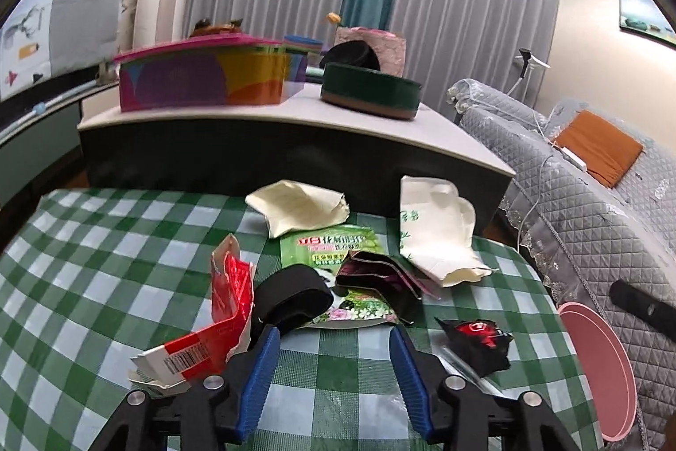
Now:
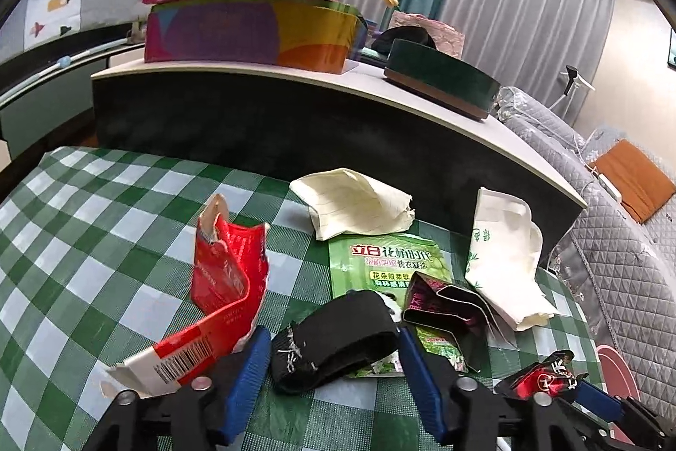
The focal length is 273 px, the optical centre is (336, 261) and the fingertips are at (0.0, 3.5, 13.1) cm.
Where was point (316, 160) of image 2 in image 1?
[267, 177]
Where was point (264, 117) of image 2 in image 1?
[222, 149]
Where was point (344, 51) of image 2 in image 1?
[280, 85]
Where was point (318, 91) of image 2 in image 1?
[260, 123]
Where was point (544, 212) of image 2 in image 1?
[478, 189]
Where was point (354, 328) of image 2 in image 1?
[288, 290]
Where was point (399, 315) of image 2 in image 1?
[333, 282]
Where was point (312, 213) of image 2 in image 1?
[266, 219]
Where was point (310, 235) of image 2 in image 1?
[265, 235]
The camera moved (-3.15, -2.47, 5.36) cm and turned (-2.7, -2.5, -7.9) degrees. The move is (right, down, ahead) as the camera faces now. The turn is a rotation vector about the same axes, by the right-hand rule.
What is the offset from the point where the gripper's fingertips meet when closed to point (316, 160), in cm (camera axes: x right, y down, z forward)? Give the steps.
In image 1: (267, 177)
Lens distortion: too large to triangulate
Depth by eye ≈ 22.4 cm
Right of the camera ≈ -1.6 cm
Down from the camera ≈ -8.7 cm
From the fingertips = (right, down, depth) - fingertips = (-1.6, -8.7, 22.4) - (0.0, 3.5, 13.1) = (-1.6, -12.2, 9.3) cm
Is that point where the fingertips would close? no
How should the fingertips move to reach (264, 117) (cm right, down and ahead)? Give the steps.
In image 1: (222, 149)
Lens distortion: too large to triangulate
Depth by eye ≈ 20.1 cm
Right of the camera ≈ -6.0 cm
Down from the camera ≈ -12.1 cm
From the fingertips = (right, down, depth) - fingertips = (-6.0, -12.1, 20.1) - (0.0, 3.5, 13.1) = (-6.0, -15.6, 7.0) cm
Is that point where the fingertips would close? no
